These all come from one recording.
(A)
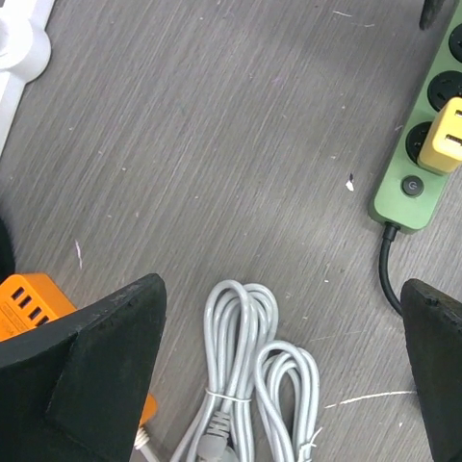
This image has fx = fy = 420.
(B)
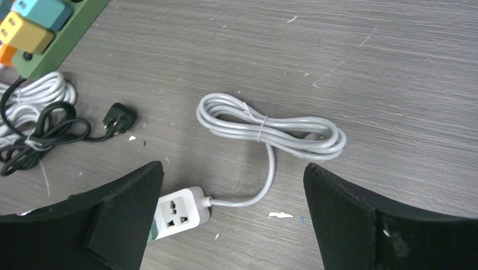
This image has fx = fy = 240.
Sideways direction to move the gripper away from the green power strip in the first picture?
Left
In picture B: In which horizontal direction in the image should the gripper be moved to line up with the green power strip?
Left
